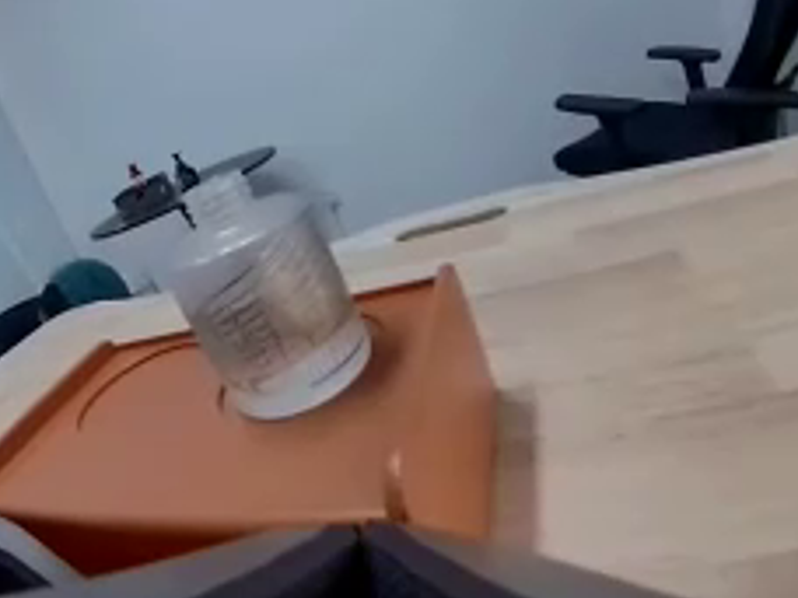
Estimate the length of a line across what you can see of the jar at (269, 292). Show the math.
Physical size ≈ 6.2 cm
Edges: (194, 331), (334, 259)
Apparent size = √((334 - 194)² + (331 - 259)²) = 157 px
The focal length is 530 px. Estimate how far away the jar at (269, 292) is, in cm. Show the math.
Distance from the camera = focal length · physical size / apparent size = 530 · 6.2 / 157 = 20.9 cm
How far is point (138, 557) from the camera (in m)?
0.186
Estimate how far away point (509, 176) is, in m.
2.045
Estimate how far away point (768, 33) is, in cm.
87.4
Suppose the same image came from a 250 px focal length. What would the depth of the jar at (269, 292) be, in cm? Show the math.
Distance from the camera = focal length · physical size / apparent size = 250 · 6.2 / 157 = 9.9 cm
